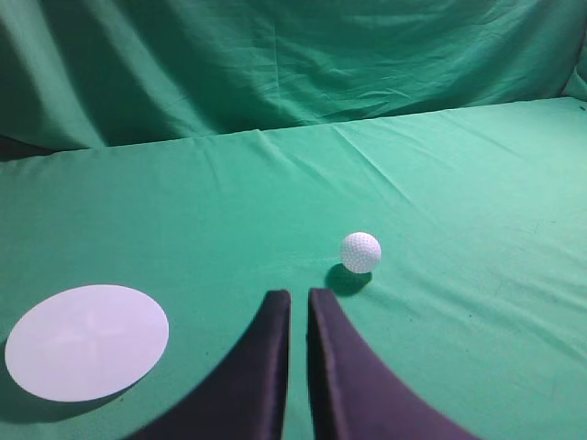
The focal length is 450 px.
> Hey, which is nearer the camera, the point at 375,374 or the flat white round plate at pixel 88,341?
The point at 375,374
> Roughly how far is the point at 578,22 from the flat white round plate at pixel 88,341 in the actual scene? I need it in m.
About 0.994 metres
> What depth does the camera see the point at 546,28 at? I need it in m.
About 0.866 metres
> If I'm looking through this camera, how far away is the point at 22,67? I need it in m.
About 0.604 metres
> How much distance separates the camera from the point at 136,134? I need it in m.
About 0.725 metres
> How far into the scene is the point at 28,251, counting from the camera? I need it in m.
About 0.468 metres
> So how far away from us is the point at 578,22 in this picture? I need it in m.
About 0.878 metres
